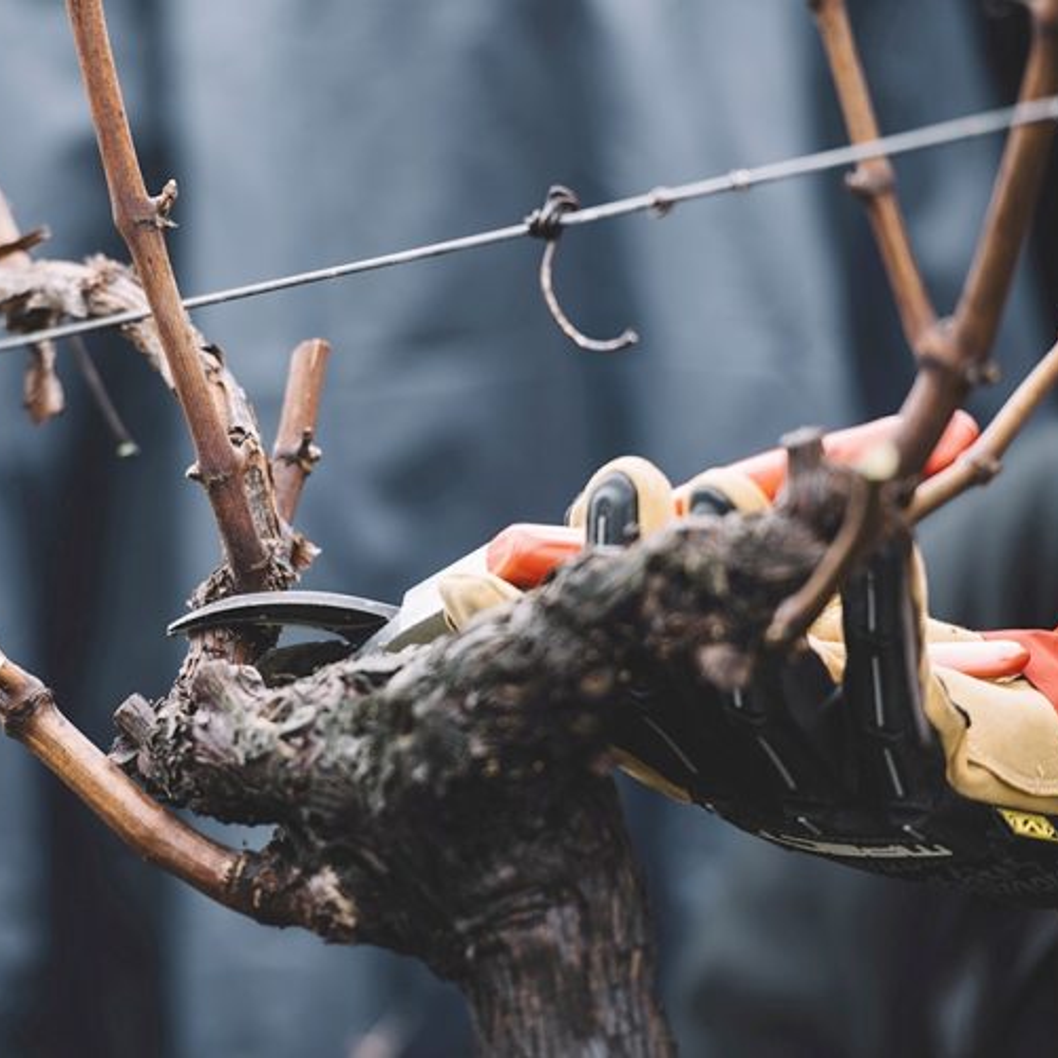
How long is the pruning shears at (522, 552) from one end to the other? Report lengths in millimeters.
Roughly 194 millimeters.

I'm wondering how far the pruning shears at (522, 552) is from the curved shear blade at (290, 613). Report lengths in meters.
Looks like 0.069 meters.

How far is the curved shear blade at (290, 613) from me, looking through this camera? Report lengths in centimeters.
64.0 centimeters or so.

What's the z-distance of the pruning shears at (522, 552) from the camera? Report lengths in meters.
Approximately 0.599 meters.

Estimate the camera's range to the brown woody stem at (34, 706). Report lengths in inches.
The depth is 25.5 inches.

